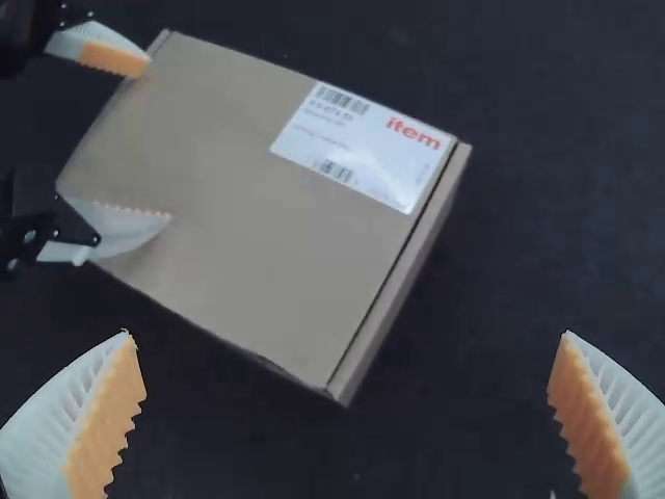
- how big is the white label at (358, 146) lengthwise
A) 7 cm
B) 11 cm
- A)
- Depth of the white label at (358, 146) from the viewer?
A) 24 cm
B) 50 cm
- A)
